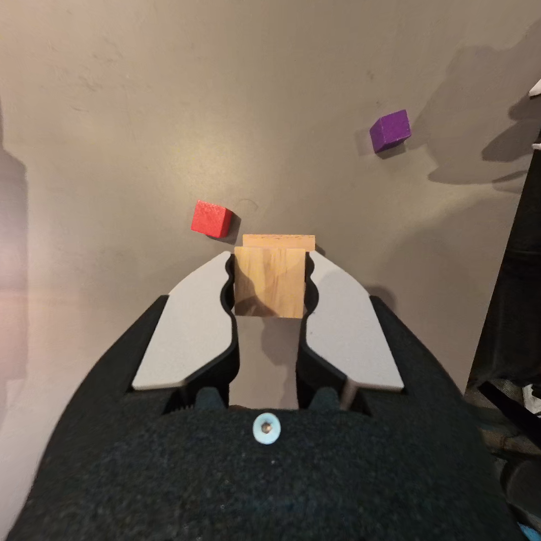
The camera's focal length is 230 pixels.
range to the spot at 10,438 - 25.1 cm
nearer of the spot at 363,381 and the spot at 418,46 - the spot at 363,381
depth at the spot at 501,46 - 17.9 cm
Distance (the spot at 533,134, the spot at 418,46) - 11.9 cm
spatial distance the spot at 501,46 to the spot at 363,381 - 28.4 cm
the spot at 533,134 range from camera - 18.7 cm
